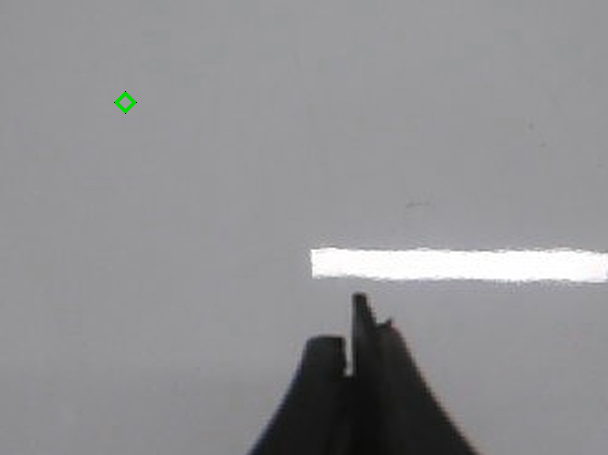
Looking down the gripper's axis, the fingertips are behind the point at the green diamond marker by 240 millimeters.
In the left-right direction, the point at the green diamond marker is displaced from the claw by 89 millimeters to the left.
